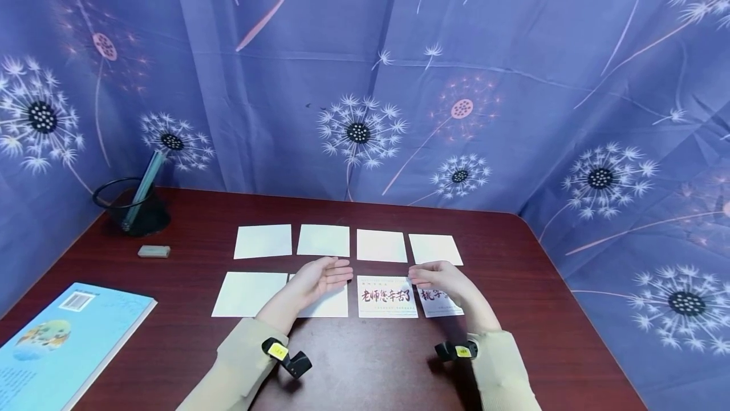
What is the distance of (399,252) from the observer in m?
0.599

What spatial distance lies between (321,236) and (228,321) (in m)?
0.243

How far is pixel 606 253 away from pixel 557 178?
0.732 feet

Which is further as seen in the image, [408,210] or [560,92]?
[408,210]

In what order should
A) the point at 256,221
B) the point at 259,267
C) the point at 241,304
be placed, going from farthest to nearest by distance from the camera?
the point at 256,221, the point at 259,267, the point at 241,304

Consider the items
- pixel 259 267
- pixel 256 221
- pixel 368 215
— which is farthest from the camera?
pixel 368 215

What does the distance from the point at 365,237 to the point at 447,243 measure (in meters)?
0.197

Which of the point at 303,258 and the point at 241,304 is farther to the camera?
the point at 303,258

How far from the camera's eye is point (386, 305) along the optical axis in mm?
503

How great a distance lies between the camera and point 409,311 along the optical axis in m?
0.500

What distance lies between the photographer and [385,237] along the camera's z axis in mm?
626

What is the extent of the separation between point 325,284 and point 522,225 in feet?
1.853

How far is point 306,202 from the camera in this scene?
27.30 inches

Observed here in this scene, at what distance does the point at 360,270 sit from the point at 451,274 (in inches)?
7.21

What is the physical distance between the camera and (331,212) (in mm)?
674

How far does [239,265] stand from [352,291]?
22.2 cm

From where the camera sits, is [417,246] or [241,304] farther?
[417,246]

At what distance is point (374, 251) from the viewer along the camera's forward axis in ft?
1.934

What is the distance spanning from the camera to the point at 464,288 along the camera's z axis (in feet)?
1.391

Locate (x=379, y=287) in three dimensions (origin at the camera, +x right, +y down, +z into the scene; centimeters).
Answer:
(3.7, 17.8, 53.1)

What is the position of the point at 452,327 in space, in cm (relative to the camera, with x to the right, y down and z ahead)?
(16.7, 24.7, 49.5)

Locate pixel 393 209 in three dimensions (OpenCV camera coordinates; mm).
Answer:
(86, 12, 716)

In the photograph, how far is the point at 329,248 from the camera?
579 mm
